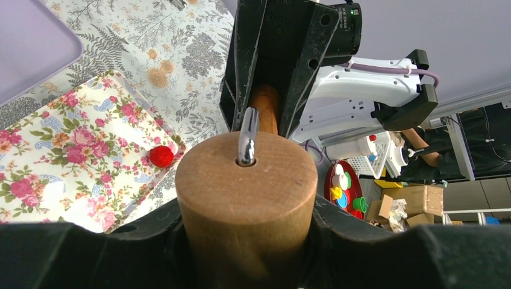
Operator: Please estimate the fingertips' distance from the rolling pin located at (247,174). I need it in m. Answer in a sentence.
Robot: The rolling pin located at (247,174) lies roughly 0.084 m from the fingertips.
